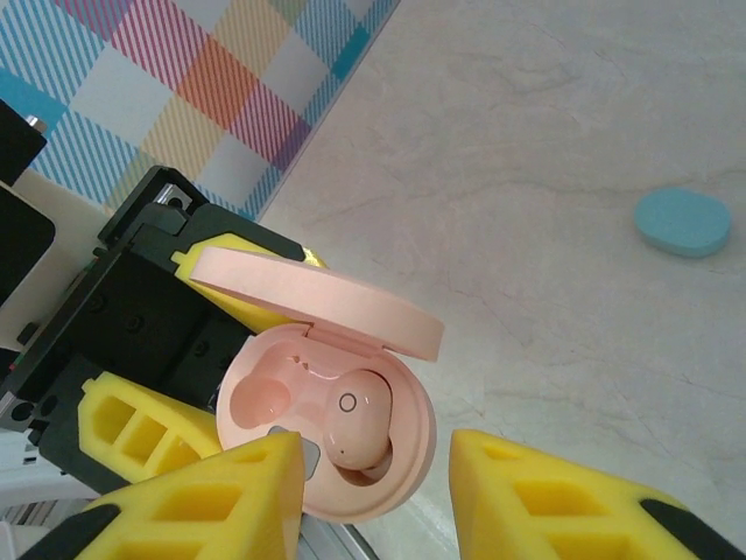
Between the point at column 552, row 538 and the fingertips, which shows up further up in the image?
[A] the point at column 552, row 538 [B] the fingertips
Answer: B
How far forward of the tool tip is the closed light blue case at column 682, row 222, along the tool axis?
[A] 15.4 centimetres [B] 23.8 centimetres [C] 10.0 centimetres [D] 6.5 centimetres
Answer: B
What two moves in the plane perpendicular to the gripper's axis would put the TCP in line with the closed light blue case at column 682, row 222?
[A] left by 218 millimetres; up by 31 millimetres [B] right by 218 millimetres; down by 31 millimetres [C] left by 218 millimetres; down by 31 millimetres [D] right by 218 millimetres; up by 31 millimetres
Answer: B
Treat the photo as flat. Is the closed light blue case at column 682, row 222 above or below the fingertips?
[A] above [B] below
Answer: A
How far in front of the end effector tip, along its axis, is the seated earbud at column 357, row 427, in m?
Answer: 0.007 metres
